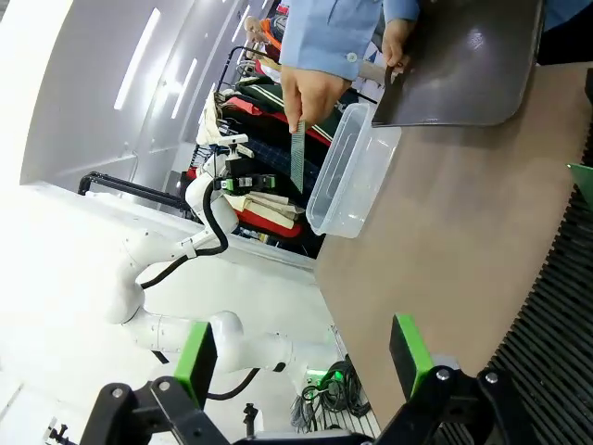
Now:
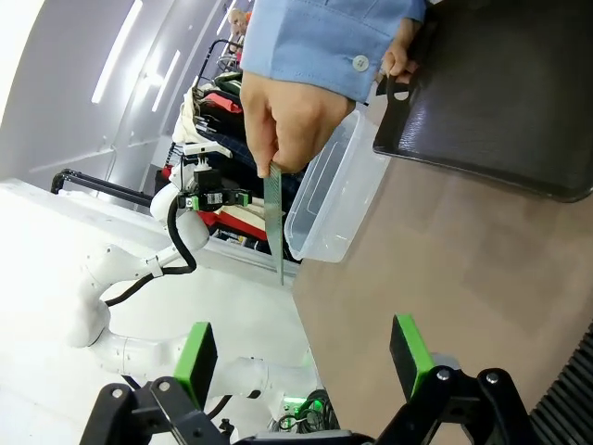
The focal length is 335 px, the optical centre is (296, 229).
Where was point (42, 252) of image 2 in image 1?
[70, 250]
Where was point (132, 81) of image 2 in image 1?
[151, 88]
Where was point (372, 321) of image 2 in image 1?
[385, 280]
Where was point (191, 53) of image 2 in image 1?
[207, 61]
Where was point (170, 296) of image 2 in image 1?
[195, 290]
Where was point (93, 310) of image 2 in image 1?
[130, 288]
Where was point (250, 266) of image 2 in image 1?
[272, 262]
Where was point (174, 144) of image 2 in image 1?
[198, 146]
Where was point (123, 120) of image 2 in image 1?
[144, 126]
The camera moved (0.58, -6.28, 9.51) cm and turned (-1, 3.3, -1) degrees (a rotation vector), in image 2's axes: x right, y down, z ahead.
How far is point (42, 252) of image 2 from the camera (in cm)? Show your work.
Match in image 1: (70, 250)
Lens distortion: too large to triangulate
Depth by eye ≈ 163.1 cm
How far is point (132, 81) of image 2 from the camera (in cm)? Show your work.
Match in image 1: (151, 88)
Lens distortion: too large to triangulate
Depth by eye ≈ 340.5 cm
